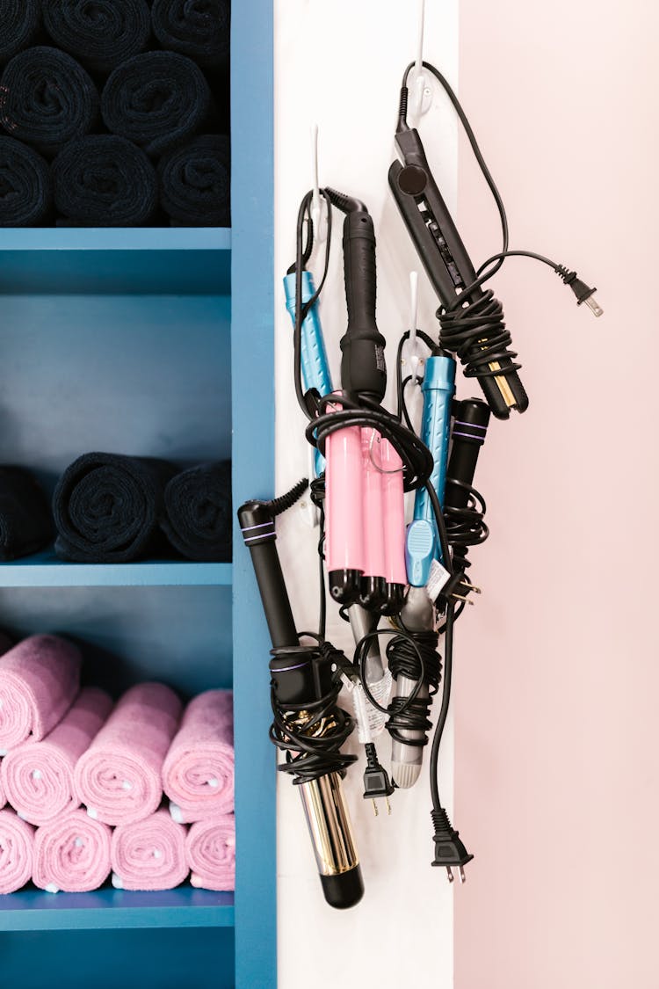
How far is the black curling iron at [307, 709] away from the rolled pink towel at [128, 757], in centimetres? 20.0 centimetres
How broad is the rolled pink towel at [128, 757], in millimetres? 70 millimetres
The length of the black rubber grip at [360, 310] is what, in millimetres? 151 millimetres
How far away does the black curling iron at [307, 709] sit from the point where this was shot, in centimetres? 78.5 centimetres
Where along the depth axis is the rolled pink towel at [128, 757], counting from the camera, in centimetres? 87.2 centimetres
